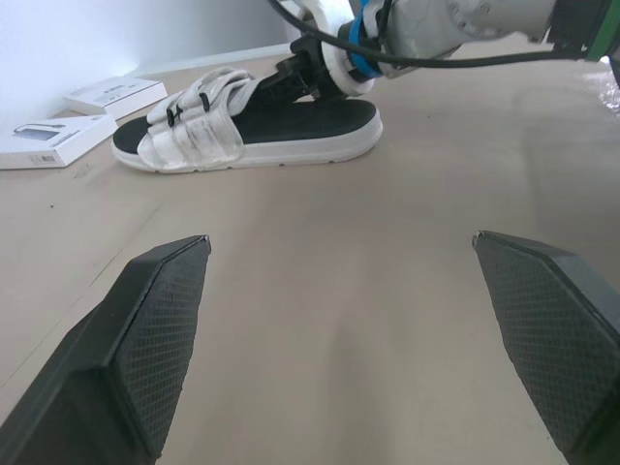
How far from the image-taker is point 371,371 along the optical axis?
0.160 m

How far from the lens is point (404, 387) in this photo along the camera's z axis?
153 millimetres

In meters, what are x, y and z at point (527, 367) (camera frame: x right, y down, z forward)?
(0.045, 0.029, 0.078)

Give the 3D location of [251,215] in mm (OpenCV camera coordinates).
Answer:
(-42, -10, 269)

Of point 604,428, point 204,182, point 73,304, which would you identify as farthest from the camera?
point 204,182

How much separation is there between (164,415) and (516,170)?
0.269 meters

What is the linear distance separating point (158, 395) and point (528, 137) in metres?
0.321

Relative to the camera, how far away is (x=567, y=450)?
0.066m

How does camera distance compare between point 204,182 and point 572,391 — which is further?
point 204,182

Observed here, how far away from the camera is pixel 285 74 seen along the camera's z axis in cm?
29.8

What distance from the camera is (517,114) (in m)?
0.331

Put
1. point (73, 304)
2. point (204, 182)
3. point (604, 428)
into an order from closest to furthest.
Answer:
point (604, 428) → point (73, 304) → point (204, 182)

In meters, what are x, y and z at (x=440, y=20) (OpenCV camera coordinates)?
(0.083, -0.134, 0.242)

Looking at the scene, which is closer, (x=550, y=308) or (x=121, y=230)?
(x=550, y=308)

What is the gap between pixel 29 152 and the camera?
38.8 cm

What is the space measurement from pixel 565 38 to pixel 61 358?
10.94 inches

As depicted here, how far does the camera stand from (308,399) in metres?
0.152

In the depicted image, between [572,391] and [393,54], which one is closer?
[572,391]

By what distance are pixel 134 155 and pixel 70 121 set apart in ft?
0.621

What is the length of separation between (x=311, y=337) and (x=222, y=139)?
7.43 inches

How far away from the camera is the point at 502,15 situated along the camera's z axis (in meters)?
0.224

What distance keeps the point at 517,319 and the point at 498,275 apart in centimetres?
1.2

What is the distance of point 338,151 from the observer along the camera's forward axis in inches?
11.59
